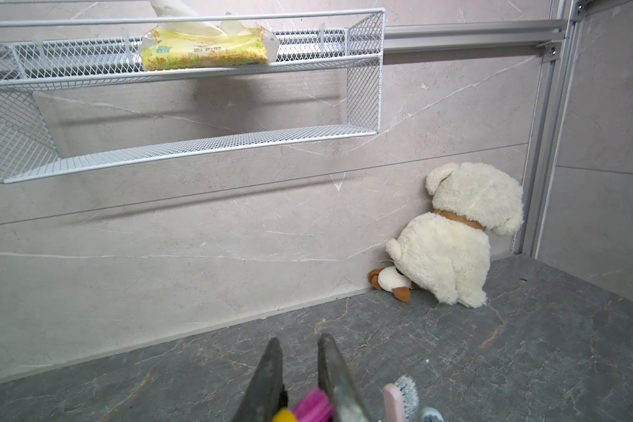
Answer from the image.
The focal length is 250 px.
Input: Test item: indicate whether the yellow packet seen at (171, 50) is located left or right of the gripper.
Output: left
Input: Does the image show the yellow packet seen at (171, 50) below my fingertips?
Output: no
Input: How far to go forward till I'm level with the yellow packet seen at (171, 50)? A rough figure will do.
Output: 22 cm
